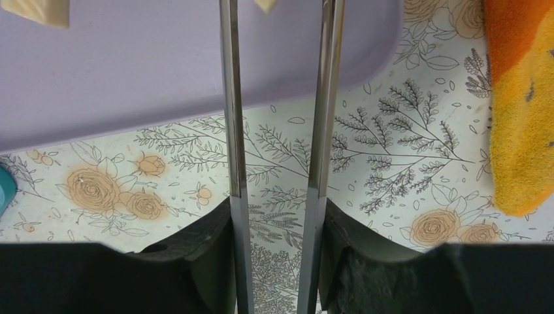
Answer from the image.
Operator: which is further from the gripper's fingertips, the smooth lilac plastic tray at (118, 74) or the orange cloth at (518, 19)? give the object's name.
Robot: the orange cloth
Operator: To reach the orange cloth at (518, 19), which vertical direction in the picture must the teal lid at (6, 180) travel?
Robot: up
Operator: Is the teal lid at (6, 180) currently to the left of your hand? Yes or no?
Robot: yes
